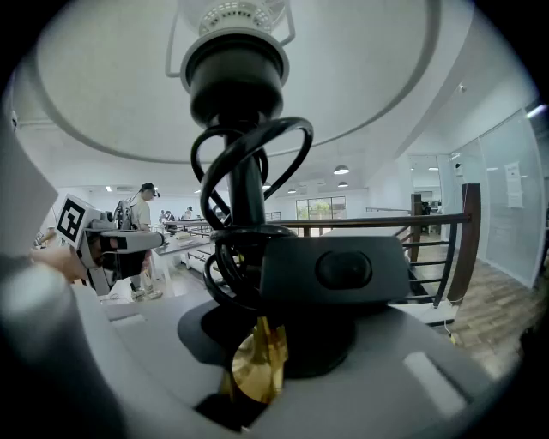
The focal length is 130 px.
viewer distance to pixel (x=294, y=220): 124.9 centimetres
